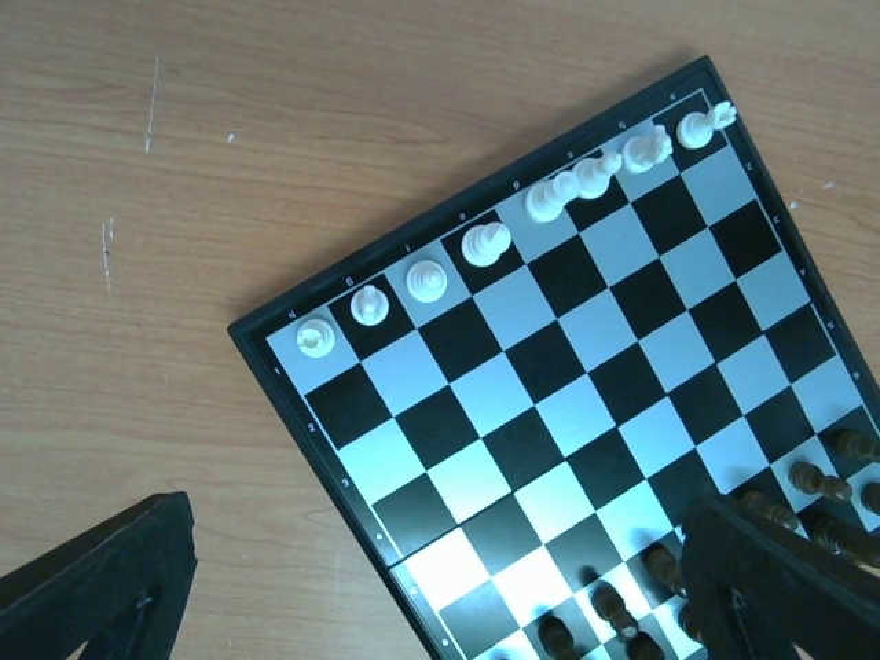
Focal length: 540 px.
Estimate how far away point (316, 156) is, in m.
0.272
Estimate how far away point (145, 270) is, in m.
0.264
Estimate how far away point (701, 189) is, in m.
0.276
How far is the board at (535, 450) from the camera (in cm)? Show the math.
Real size ≈ 27.9 cm
Opposite edges: (363, 548), (826, 287)
Size in the image = √((826 - 363)² + (548 - 287)²) = 531 px
Depth = focal length × real size / size in the image = 540 × 27.9 / 531 = 28.4 cm
